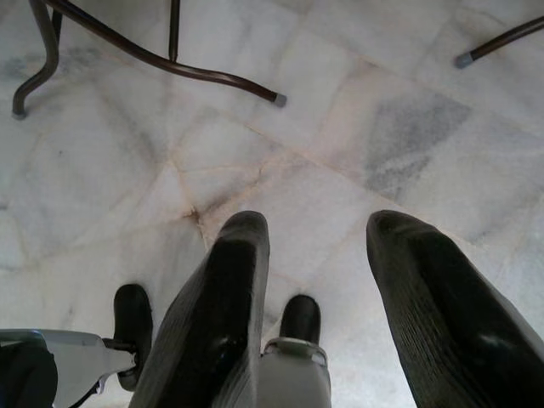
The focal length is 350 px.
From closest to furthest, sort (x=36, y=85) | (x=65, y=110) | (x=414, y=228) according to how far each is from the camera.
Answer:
(x=414, y=228) < (x=36, y=85) < (x=65, y=110)

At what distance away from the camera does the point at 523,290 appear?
2.023 ft

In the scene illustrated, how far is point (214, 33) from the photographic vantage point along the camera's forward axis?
2.685 ft

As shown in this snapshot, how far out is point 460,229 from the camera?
2.138 ft

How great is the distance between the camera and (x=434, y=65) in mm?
729

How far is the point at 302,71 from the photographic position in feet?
2.501

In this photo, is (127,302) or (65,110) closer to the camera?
(127,302)

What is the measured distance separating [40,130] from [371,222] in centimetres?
96.3

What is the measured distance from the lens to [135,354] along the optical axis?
0.592 m

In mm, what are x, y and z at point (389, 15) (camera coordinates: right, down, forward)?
(262, -420, 773)

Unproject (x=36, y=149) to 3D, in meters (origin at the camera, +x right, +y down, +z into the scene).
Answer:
(-0.567, -0.127, 0.820)

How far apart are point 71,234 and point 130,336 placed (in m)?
0.280

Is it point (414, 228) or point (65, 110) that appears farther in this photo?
point (65, 110)

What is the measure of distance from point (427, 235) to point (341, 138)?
26.28 inches

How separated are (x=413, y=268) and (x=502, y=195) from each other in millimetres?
714

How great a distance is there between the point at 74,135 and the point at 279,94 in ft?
1.626

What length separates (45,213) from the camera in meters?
0.769

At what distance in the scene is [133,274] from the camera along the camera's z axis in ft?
2.323

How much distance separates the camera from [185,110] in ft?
2.554

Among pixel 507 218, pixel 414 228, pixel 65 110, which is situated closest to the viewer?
pixel 414 228

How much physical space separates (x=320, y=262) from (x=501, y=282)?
0.324 m

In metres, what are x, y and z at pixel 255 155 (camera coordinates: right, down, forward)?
(-0.038, -0.099, 0.732)

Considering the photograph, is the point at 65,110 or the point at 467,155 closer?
the point at 467,155
